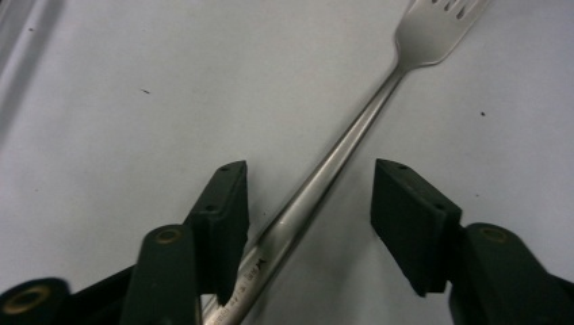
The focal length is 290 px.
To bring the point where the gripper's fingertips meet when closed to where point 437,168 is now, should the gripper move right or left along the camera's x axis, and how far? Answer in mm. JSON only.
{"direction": "right", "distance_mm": 48}

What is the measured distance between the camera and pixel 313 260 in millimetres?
107

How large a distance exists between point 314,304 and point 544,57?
0.135m

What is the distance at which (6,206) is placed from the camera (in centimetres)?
10.9

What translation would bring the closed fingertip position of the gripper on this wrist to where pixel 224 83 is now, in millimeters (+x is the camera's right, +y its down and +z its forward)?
(-35, -39, 4)

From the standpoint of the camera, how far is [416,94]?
0.383 ft

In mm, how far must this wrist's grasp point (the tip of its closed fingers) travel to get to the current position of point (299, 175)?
6

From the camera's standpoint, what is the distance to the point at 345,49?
0.120 m

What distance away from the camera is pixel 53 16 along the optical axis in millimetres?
122

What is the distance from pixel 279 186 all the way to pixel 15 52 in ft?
0.395

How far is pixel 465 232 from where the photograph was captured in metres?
0.065

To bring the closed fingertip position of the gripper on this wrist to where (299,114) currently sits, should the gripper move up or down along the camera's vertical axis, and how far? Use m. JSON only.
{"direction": "up", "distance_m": 0.026}

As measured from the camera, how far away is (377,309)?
104mm

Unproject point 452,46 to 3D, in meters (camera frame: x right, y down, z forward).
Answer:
(0.067, -0.047, 0.118)

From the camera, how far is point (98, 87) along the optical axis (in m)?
0.117

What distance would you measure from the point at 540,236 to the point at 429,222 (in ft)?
0.247

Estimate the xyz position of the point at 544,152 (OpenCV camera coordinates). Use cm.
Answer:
(10.0, -0.4, 11.3)

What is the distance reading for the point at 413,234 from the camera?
0.241 feet

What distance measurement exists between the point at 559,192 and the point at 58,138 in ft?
0.635

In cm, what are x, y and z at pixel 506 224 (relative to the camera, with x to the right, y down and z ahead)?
(8.2, 2.3, 10.9)

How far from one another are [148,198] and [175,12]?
0.077 metres

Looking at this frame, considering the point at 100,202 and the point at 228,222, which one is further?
the point at 100,202

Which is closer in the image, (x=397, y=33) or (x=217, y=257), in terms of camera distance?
(x=217, y=257)

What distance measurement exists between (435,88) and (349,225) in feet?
0.212
